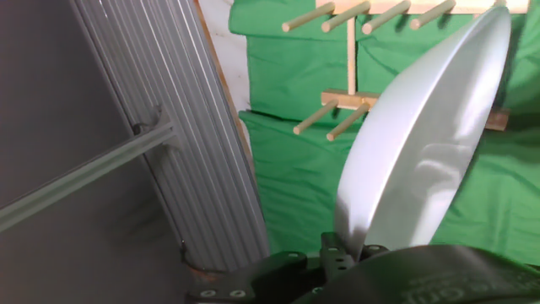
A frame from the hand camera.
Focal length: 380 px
1. Between the spot at <424, 95> and the spot at <72, 51>, what's closest to the camera?
The spot at <424, 95>.
2. Find the depth of the spot at <190, 242>.
0.663 m.
3. Of the spot at <417, 190> and the spot at <236, 19>, which sits deeper in the scene?
The spot at <236, 19>.
4. Find the depth of the spot at <86, 279>.
0.817 m.
5. More than 1 m between the camera and the spot at <90, 32>? (Y/N)
N.
6. Distance of the spot at <190, 242> relative to the spot at <72, 51>?
0.383 m.
7. Using depth, how far is the spot at <417, 190> from the spot at <424, 95>?
0.116 m.
